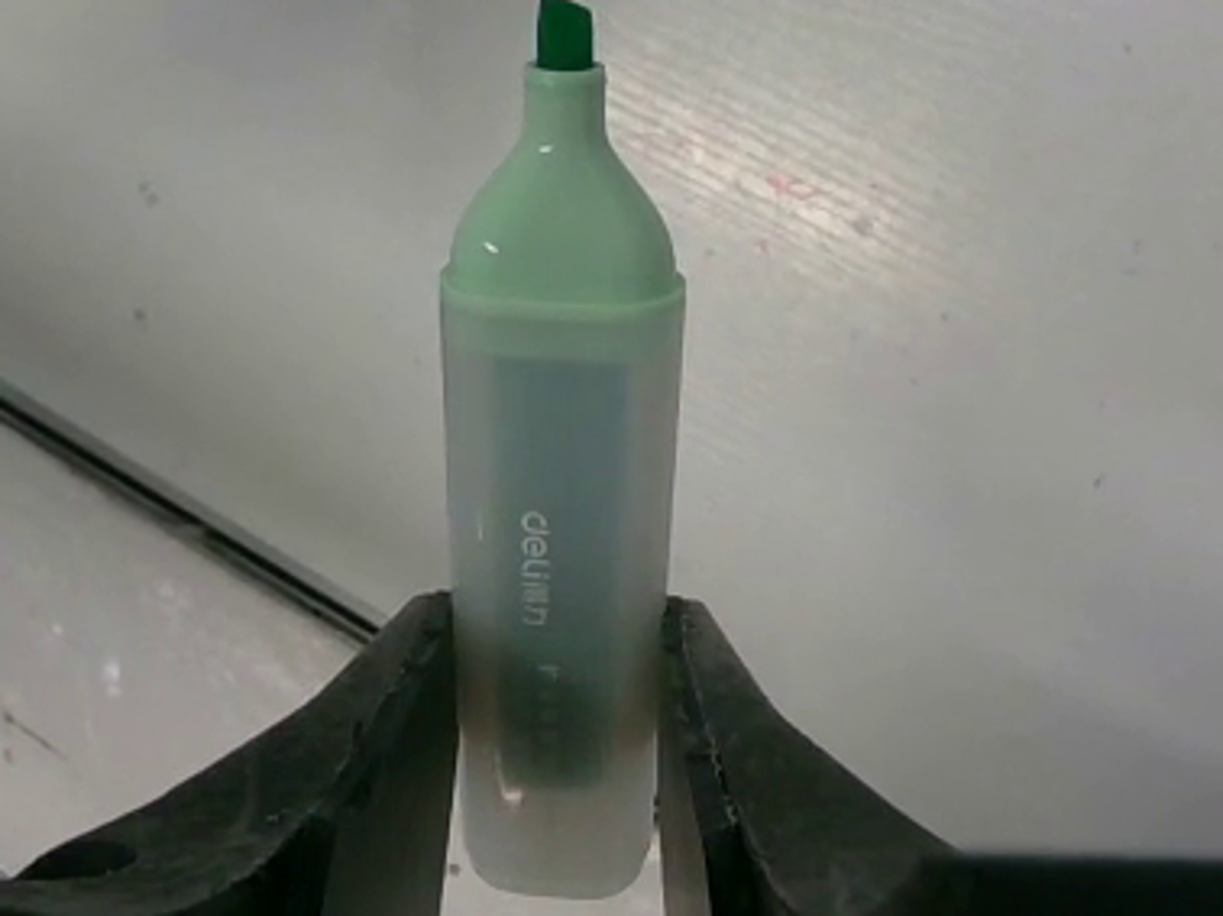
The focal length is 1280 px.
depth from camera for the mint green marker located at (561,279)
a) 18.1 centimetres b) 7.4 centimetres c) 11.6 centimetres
c

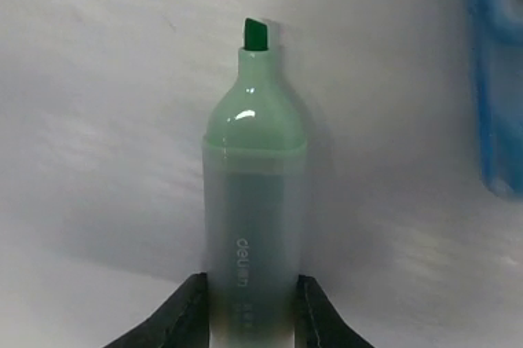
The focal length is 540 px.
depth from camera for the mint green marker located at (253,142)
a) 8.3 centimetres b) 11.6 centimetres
b

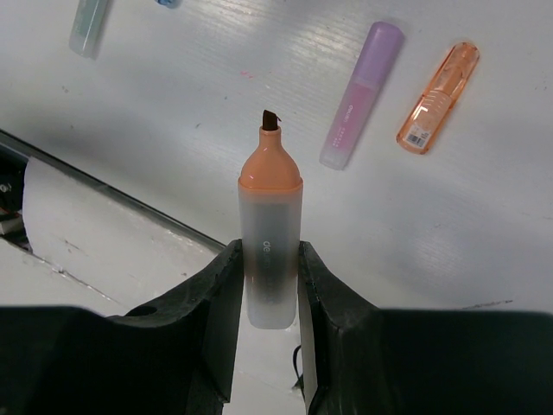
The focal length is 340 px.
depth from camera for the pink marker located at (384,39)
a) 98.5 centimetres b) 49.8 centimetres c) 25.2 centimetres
c

